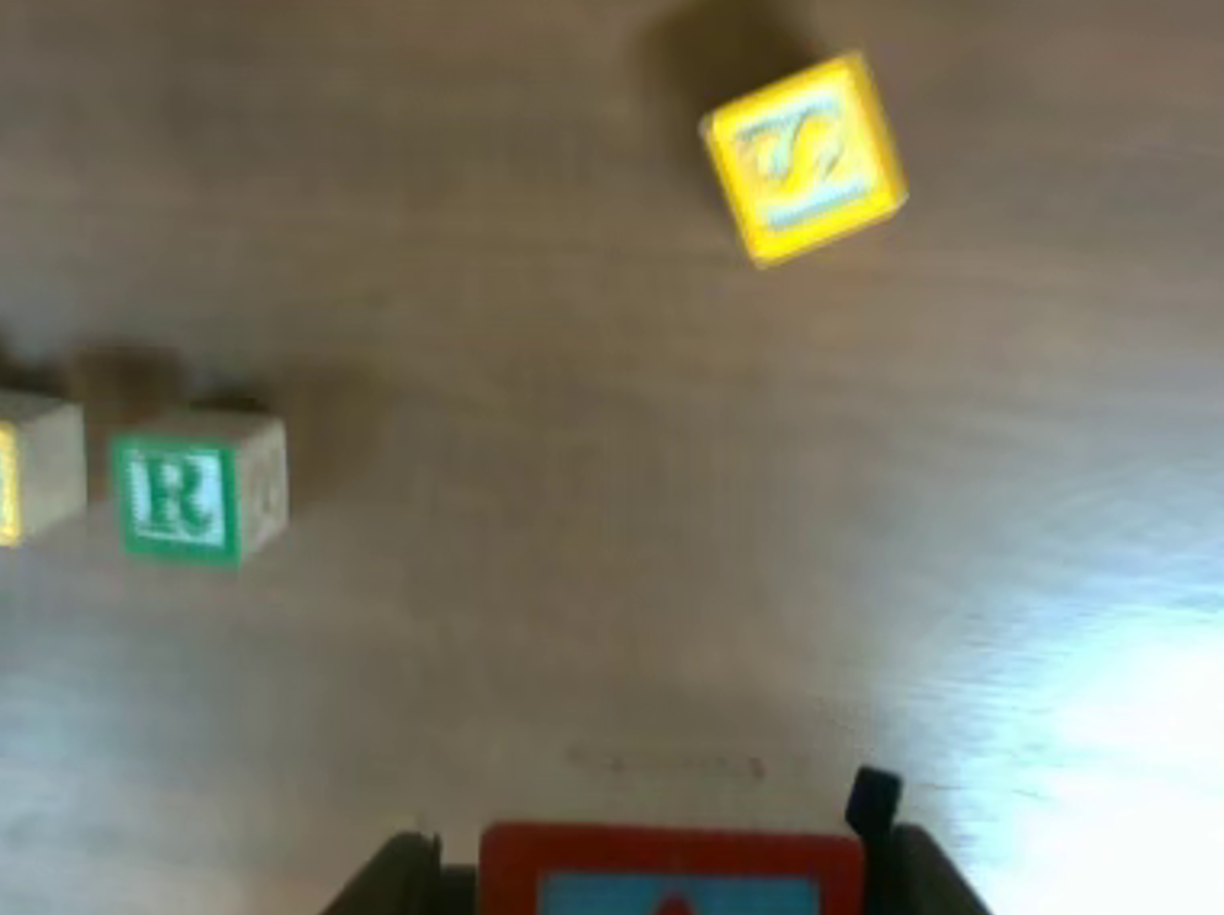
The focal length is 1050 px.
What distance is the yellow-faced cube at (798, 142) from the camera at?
8.1 in
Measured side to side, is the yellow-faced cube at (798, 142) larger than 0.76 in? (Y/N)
Y
